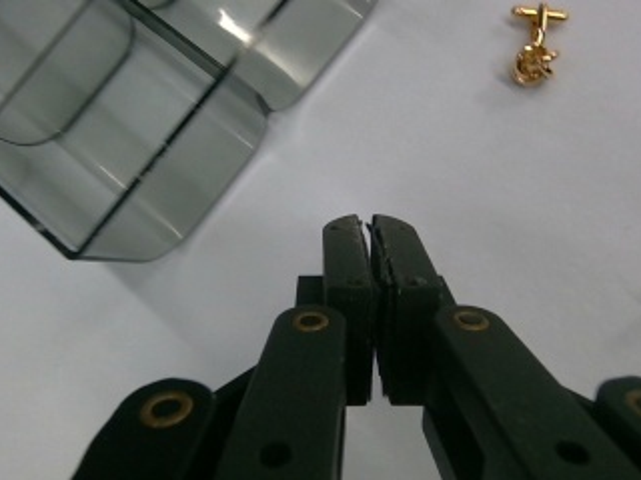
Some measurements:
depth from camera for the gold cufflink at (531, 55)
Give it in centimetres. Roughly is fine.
13cm
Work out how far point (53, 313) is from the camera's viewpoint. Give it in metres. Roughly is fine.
0.15m
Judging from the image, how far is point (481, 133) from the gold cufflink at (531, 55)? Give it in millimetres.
27mm
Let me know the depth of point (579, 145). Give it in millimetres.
132mm
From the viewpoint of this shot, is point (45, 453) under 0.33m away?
yep
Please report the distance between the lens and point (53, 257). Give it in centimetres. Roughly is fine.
16cm
